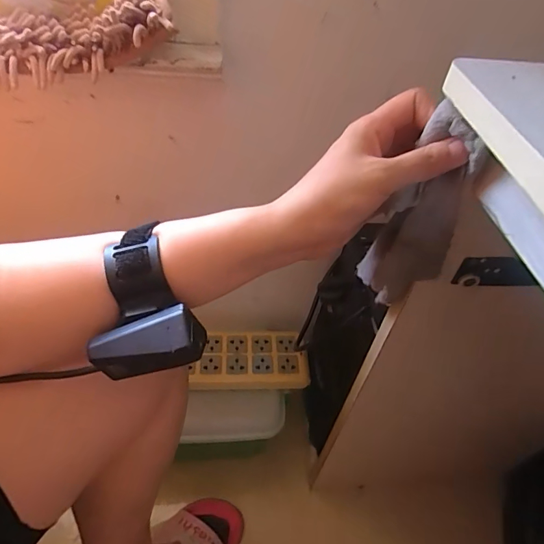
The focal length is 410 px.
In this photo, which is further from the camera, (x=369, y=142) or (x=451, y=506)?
(x=451, y=506)

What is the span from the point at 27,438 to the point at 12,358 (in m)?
0.074

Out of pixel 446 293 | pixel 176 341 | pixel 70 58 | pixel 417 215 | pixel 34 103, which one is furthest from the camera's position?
pixel 446 293

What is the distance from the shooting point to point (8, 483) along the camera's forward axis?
0.298 metres

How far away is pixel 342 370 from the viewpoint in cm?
65.6

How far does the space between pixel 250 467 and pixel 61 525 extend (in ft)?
1.036

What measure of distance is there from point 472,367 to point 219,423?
37.8 cm

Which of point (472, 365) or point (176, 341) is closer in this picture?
point (176, 341)

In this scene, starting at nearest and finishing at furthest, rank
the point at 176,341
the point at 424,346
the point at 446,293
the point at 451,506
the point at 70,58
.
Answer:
1. the point at 176,341
2. the point at 70,58
3. the point at 446,293
4. the point at 424,346
5. the point at 451,506

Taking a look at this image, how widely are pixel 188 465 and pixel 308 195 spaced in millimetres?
664

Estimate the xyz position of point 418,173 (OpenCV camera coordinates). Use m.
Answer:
(0.093, -0.063, 0.264)

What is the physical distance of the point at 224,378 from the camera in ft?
2.138

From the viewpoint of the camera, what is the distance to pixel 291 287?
2.387 ft

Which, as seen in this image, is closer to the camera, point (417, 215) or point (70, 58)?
point (417, 215)

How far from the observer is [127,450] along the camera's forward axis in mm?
359

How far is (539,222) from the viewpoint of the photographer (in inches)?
8.94

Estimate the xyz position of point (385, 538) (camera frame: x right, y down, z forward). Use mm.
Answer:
(194, 457, 710)

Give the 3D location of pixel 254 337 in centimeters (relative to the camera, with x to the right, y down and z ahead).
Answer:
(-2.9, 11.1, 69.9)

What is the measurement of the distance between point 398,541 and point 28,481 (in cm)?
64.7

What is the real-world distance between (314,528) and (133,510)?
0.414 m

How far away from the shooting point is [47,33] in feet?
1.132

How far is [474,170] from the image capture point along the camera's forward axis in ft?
0.841

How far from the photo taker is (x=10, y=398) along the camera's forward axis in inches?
11.83
